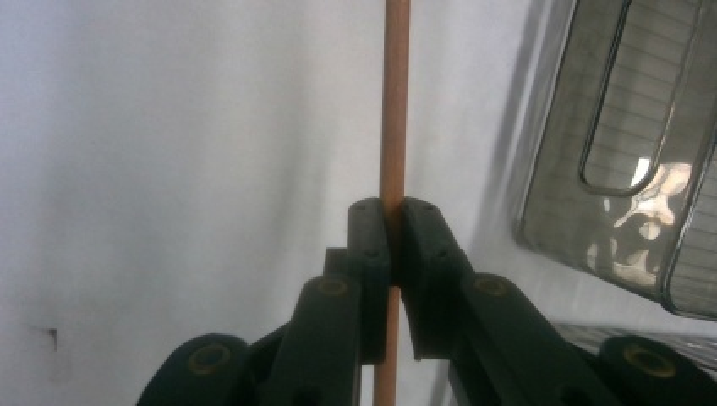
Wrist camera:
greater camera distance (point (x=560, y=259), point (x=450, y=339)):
Point (x=560, y=259)
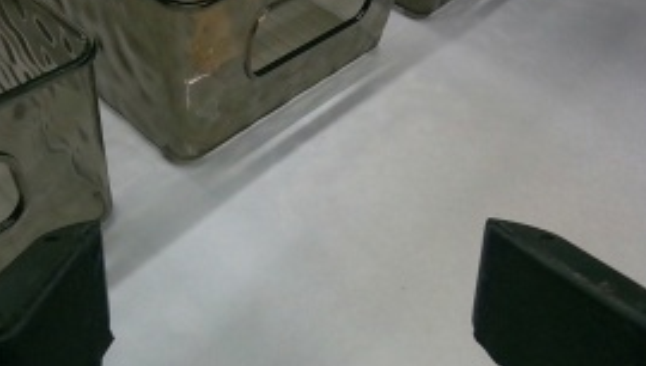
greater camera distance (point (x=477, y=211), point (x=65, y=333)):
Point (x=477, y=211)
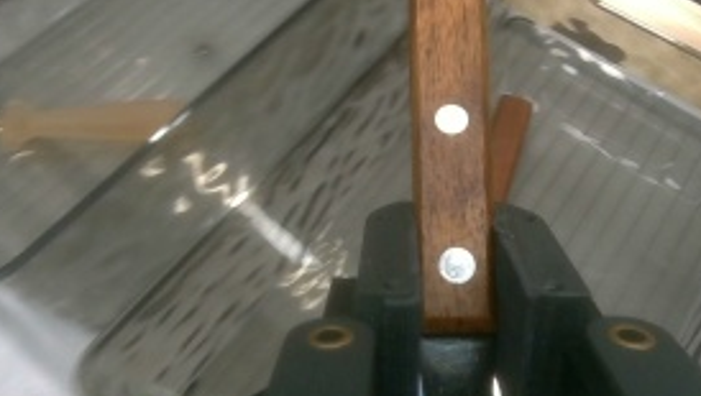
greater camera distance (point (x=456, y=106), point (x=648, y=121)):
Point (x=648, y=121)
